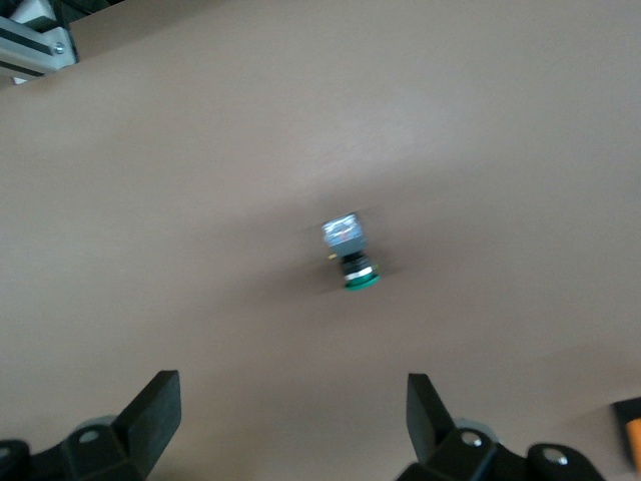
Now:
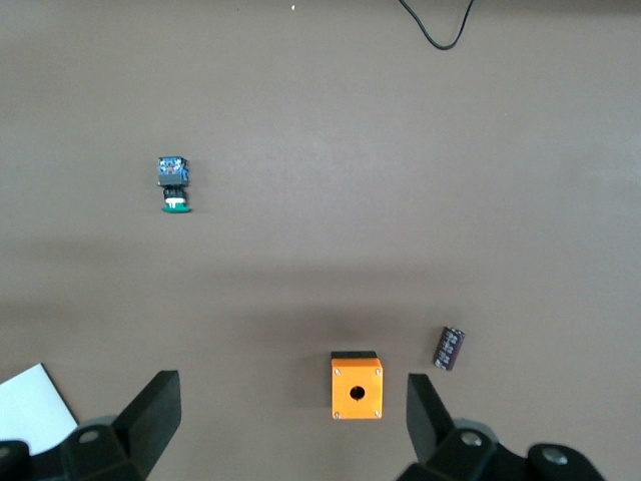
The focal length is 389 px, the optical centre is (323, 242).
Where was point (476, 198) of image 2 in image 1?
out of view
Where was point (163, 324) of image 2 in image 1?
[379, 420]
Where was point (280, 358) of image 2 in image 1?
[543, 426]
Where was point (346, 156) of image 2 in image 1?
[578, 137]
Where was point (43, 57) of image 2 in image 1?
[140, 140]
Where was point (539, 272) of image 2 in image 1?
out of view
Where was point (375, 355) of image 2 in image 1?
out of view
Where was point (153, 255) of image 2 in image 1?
[344, 342]
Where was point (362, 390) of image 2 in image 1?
out of view
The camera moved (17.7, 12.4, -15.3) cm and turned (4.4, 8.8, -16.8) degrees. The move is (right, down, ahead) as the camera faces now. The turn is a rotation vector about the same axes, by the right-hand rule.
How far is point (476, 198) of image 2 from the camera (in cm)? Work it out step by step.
Same point in image 1: out of view, so can't triangulate
Depth by eye: about 59.3 cm
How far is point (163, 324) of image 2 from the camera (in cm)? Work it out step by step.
Same point in image 1: (379, 420)
Lens distortion: small
With the camera's turn undone = (379, 420) rotated by (-4.4, -8.8, 16.8) degrees = (260, 457)
Disparity in y = 457 - 324 = 133 px
Pixels from centre = 457 - 242 = 215 px
Depth = (focal length * move down - pixels from centre * move ahead) / disparity = (389 * 12.4 - 215 * (-15.3)) / 133 = (4823.6 - (-3289.5)) / 133 = 8113.1 / 133 = 61.0 cm
